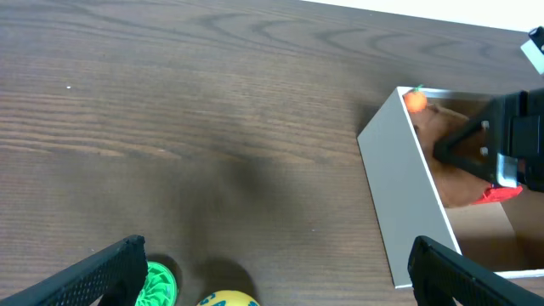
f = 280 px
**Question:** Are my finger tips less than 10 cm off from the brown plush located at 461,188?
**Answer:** no

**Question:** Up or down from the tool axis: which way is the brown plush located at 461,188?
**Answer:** down

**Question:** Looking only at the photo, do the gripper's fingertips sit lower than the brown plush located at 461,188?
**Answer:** yes

